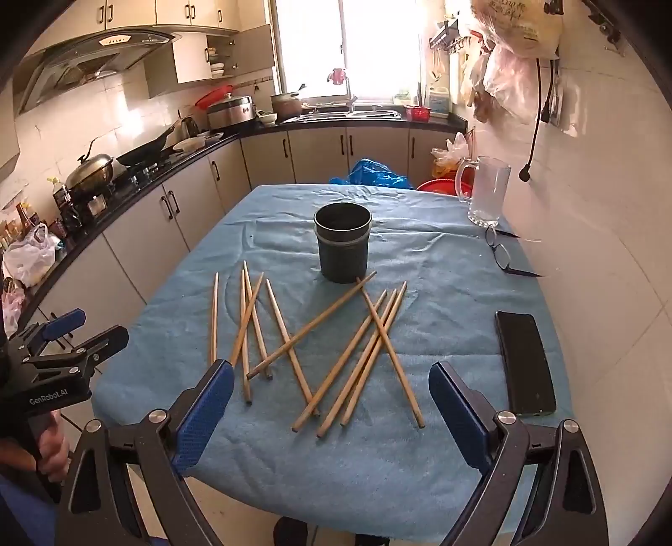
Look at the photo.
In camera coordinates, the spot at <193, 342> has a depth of 33 centimeters.
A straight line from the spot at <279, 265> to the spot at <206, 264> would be 15 centimeters long.
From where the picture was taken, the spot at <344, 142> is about 135 centimeters away.
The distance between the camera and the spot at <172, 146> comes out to 133 centimeters.
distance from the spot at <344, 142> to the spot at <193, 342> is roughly 143 centimeters
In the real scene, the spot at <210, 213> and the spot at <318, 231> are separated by 125 centimeters, point to point.
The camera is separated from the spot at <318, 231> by 35 centimeters.
